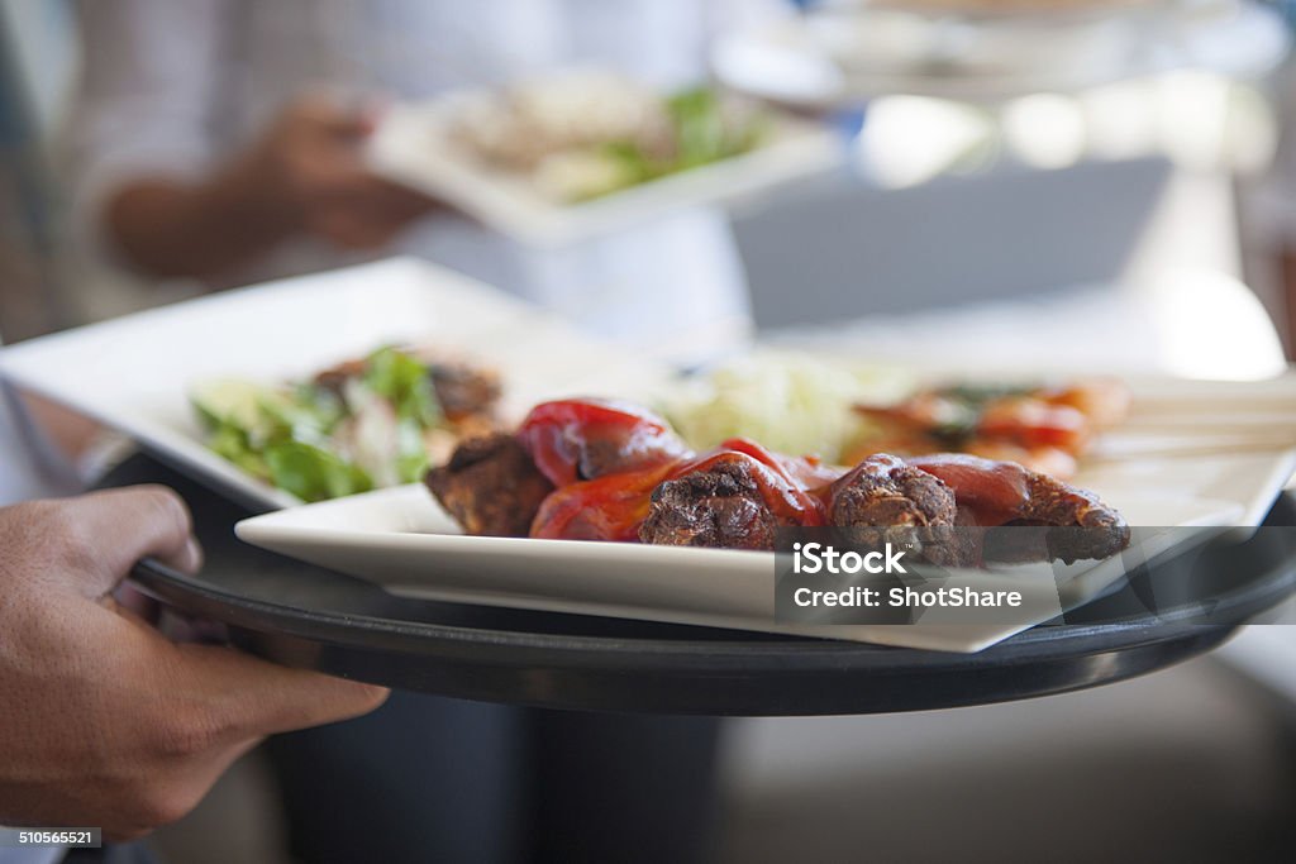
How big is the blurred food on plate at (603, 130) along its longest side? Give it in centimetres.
around 20.2 centimetres
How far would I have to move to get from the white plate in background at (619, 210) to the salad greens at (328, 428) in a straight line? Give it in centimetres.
around 41.5 centimetres
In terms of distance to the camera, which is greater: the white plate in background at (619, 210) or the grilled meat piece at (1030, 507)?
the white plate in background
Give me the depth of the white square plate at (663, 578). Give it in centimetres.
around 49.0 centimetres
